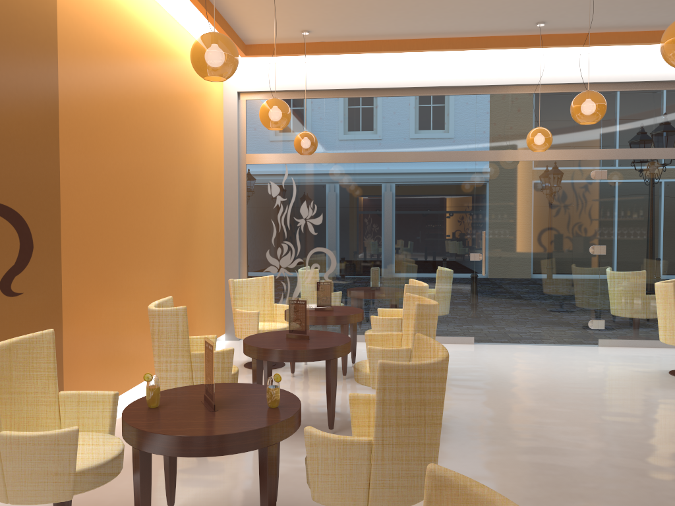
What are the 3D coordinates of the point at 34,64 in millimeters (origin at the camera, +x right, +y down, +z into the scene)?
(-2041, -1268, 3938)

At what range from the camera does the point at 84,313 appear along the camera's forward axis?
180 inches

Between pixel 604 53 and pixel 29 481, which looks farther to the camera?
pixel 604 53

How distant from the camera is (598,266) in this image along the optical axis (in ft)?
25.6

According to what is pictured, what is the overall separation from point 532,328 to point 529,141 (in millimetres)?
2591

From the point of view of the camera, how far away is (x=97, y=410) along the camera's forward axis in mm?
3179

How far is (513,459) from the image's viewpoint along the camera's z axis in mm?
3972

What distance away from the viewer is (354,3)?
629 centimetres

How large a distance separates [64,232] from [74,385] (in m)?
1.17

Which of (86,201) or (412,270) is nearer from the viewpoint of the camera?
(86,201)

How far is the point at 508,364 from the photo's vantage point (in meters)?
6.83

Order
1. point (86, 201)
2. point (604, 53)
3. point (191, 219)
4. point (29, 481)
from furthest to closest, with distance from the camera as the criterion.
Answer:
point (604, 53) → point (191, 219) → point (86, 201) → point (29, 481)

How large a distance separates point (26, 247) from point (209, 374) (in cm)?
182

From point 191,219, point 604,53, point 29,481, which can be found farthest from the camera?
point 604,53

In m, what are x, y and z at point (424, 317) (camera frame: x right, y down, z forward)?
(0.66, 0.49, 4.40)

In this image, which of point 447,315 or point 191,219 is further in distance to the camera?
point 447,315

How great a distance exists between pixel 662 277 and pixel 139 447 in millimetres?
7328

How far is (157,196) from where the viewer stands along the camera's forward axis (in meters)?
5.96

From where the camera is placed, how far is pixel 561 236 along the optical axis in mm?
7855

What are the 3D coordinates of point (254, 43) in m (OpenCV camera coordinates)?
(-1.08, -2.73, 7.63)

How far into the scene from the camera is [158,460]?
13.0ft

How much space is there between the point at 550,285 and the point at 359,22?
4222mm

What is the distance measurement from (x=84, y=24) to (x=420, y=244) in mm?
4978
